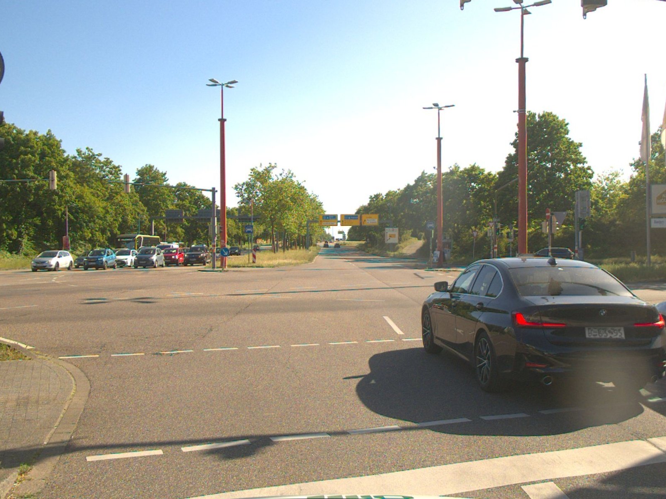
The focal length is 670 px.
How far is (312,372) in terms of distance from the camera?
8508mm

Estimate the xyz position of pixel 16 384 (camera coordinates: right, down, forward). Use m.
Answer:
(-3.64, 1.48, 7.68)

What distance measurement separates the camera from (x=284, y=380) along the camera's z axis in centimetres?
806

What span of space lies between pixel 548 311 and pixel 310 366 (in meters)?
3.56

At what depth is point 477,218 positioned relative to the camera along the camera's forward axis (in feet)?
248

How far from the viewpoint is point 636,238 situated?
68032 mm

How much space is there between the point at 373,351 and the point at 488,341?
3093mm

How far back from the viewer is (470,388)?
7591 mm

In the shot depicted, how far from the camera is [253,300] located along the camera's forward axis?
1955 centimetres

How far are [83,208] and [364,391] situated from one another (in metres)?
73.1

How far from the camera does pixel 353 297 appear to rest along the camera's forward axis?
21.0m

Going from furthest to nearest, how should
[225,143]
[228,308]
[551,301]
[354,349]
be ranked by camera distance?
1. [225,143]
2. [228,308]
3. [354,349]
4. [551,301]

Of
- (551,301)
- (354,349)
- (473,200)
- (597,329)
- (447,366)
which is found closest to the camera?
(597,329)

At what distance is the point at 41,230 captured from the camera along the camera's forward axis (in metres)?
76.9

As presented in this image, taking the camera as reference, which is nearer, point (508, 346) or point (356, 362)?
point (508, 346)

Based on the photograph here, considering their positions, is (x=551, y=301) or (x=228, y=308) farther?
(x=228, y=308)

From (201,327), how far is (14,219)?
61.9 meters

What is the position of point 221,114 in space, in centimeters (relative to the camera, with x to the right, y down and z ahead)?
(-793, -919, 4776)

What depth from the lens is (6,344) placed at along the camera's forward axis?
9.68m

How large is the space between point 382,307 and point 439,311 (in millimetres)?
7745

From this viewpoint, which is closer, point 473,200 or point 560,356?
point 560,356

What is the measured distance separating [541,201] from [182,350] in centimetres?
5808

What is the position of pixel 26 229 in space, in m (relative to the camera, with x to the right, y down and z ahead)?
(-30.73, -1.89, 67.01)
